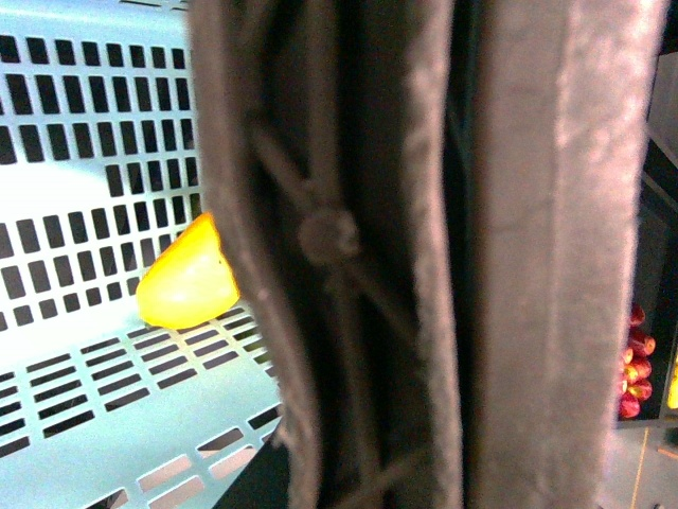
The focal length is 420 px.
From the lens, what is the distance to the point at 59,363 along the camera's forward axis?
267 mm

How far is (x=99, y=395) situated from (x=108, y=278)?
0.082 meters

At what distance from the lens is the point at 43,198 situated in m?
0.248

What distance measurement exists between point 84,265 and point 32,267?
28 millimetres

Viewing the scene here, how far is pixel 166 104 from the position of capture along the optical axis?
27.7 cm

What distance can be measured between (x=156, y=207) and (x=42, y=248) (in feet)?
0.234

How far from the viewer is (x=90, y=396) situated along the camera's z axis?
0.787 ft

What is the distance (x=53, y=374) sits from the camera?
258mm

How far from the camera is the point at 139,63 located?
261mm

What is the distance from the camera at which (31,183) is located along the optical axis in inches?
9.53

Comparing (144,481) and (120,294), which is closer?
(144,481)

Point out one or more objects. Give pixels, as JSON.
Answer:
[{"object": "mango", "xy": [185, 280]}]

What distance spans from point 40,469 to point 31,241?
13.2cm

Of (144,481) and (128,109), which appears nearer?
(144,481)

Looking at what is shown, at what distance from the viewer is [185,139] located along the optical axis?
29.2 centimetres

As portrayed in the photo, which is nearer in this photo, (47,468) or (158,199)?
(47,468)

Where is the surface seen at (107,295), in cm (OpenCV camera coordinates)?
(-15.9, 2.4, 28.9)

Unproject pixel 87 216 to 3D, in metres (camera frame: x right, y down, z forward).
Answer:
(-0.159, -0.028, 0.266)
